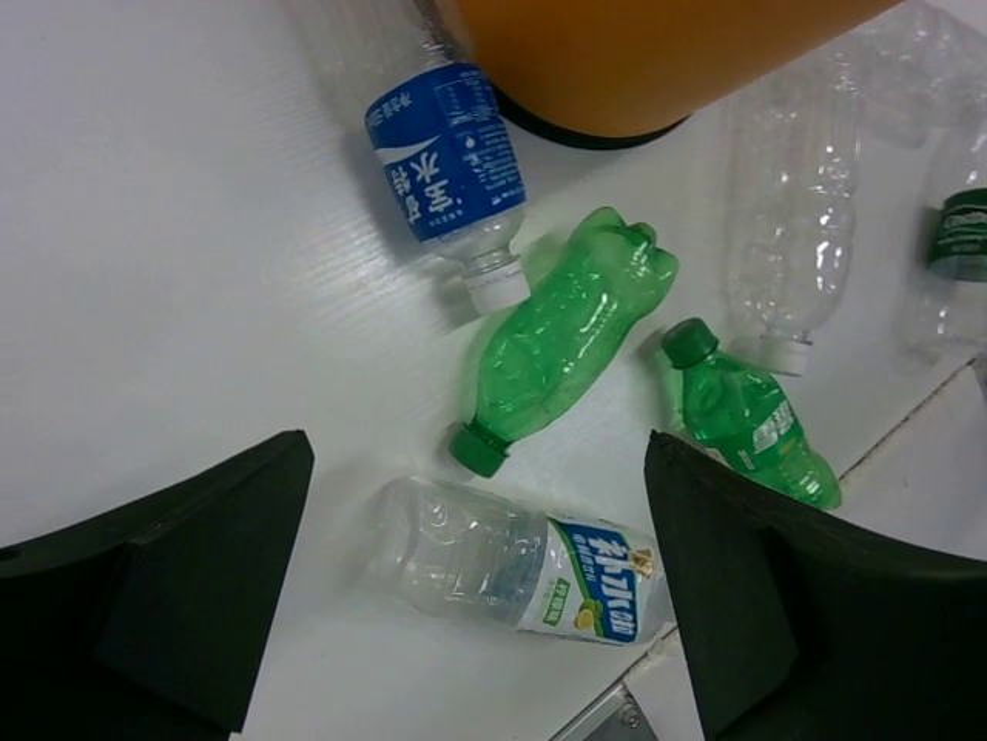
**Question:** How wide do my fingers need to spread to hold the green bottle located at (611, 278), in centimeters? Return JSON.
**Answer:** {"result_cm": 6}

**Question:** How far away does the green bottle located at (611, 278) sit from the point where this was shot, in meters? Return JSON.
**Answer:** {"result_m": 0.32}

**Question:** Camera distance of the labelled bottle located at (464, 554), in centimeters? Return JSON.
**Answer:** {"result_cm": 29}

